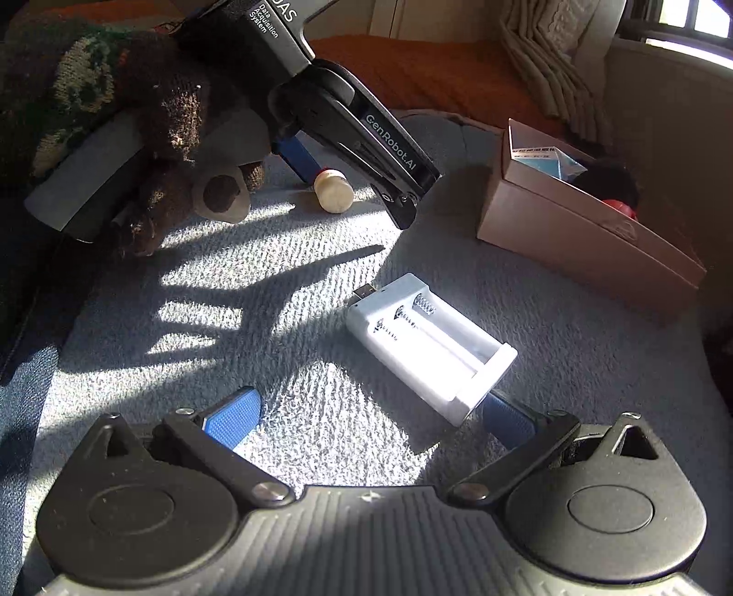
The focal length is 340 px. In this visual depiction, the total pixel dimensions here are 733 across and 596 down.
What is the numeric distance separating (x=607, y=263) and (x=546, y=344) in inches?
3.98

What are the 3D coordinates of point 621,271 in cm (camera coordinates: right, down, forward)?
(19.5, -2.9, 21.4)

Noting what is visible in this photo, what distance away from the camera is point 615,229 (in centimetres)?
19.8

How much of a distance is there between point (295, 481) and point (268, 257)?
0.447 feet

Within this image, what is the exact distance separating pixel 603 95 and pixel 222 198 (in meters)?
0.859

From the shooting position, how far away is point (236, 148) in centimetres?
15.2

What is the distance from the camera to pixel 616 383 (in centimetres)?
16.5

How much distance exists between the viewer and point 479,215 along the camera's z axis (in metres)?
0.288

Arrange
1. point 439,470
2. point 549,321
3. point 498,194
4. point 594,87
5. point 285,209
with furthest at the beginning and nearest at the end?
point 594,87
point 285,209
point 498,194
point 549,321
point 439,470

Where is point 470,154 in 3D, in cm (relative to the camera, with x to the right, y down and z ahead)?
(13.1, -20.4, 40.8)

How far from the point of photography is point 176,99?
3.59 inches

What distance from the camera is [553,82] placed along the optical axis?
19.42 inches

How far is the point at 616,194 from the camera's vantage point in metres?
0.260

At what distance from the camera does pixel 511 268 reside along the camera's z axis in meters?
0.233

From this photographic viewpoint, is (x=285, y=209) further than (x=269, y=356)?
Yes

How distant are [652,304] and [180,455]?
32.2 cm

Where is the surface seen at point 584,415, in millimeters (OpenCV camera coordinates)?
(112, 56, 149)

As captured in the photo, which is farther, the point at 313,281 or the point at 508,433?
the point at 313,281

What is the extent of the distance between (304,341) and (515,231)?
17.2 cm

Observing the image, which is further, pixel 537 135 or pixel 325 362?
pixel 537 135

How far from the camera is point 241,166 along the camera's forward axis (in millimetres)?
165

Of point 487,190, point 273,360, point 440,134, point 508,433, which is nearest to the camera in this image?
point 508,433

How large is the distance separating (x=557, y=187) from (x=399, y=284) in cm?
13.5
